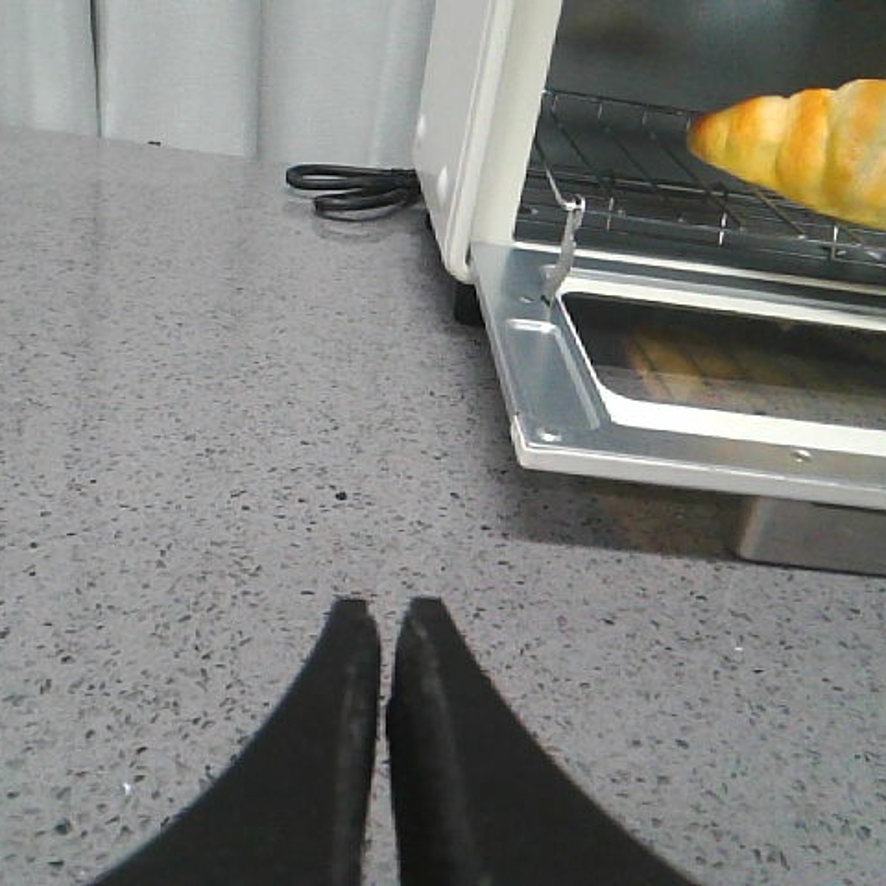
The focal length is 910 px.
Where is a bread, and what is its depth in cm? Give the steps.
Position in the image: (864, 152)
Edges: (828, 217), (859, 80)
Apparent size = √((859 − 828)² + (217 − 80)²) = 140 px
Real size ≈ 5.4 cm
Distance = focal length × real size ÷ apparent size = 910 × 5.4 ÷ 140 = 35.1 cm
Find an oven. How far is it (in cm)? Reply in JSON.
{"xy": [467, 131], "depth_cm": 36.2}
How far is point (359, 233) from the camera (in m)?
0.51
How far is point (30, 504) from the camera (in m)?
0.25
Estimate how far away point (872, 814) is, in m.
0.20
